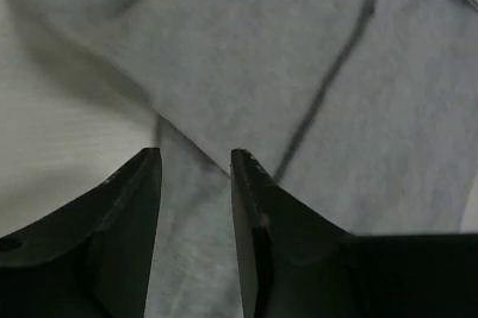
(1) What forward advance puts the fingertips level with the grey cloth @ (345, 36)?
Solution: 99 millimeters
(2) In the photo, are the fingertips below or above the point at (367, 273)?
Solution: Above
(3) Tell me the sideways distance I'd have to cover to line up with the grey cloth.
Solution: Right by 75 millimeters
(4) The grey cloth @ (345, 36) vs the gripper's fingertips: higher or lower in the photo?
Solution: Higher
